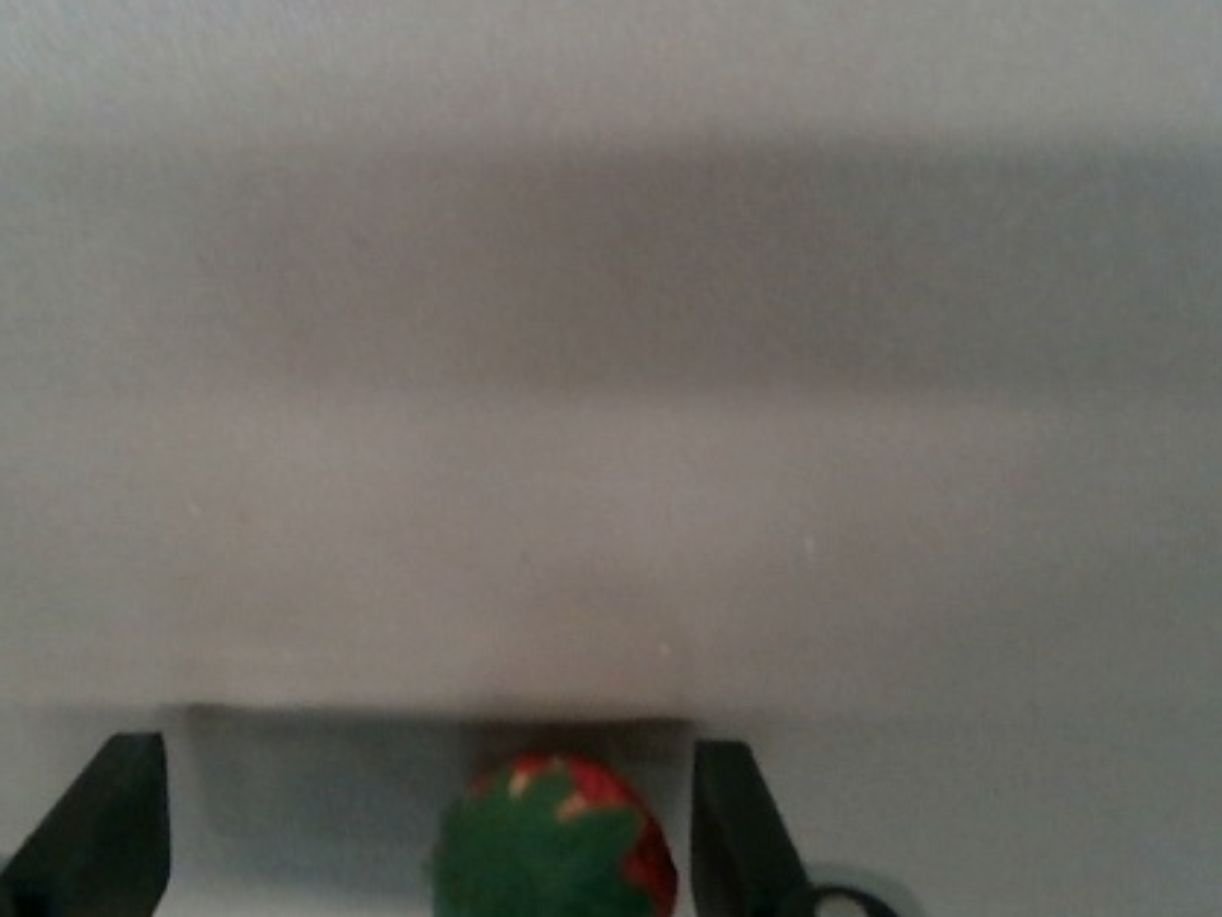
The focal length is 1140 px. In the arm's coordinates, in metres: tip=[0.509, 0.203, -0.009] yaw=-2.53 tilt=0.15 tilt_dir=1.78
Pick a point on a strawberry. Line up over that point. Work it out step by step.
Strawberry: pixel (549, 865)
Going straight down, the gripper lands at: (439, 783)
Error right in the picture ≈ 0.016 m
Error up in the picture ≈ 0.009 m (measured in the arm's xy plane; from this camera angle, the point appears below the landing spot)
Picture right, in the arm's axes = (cos(yaw), sin(yaw)) = (cos(-2.53), sin(-2.53)) = (-0.819, -0.574)
Picture up, in the arm's axes = (-sin(yaw), cos(yaw)) = (0.574, -0.819)
Move = error right × picture right + error up × picture up = 0.016 × (-0.819, -0.574) + 0.009 × (0.574, -0.819) = (-0.008, -0.017) m
New position = tip + move = (0.509, 0.203) + (-0.008, -0.017) = (0.501, 0.186) m
Distance to move = √((-0.008)² + (-0.017)²) = 0.019 m
Lined up already (within 0.02 m)? 0.019 < 0.02, so yes
